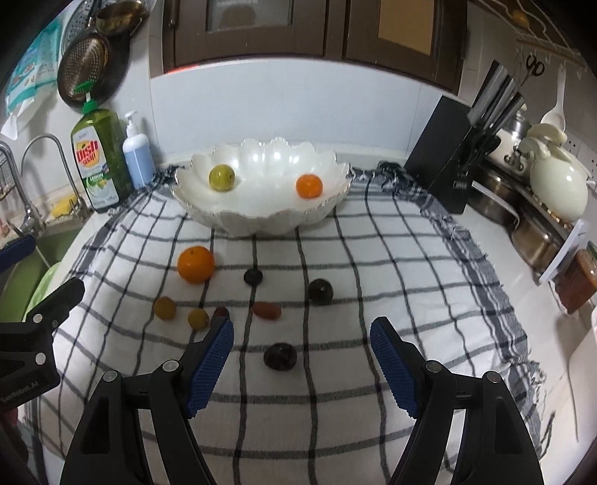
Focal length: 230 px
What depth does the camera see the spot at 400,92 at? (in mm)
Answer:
It's about 386 millimetres away.
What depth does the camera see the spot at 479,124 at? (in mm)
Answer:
It's about 255 millimetres away.
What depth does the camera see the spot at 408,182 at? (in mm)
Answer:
It's about 446 millimetres away.
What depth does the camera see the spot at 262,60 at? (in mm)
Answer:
It's about 319 millimetres away.
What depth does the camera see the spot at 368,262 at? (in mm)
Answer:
It's about 298 millimetres away.
